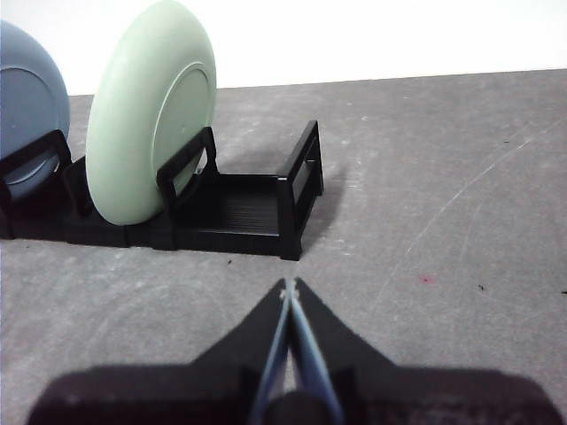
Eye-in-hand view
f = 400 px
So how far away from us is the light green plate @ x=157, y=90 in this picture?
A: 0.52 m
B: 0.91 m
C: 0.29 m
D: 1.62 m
C: 0.29 m
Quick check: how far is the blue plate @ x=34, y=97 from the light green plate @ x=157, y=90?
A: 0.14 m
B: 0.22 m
B: 0.22 m
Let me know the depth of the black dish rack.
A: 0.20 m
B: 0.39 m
B: 0.39 m
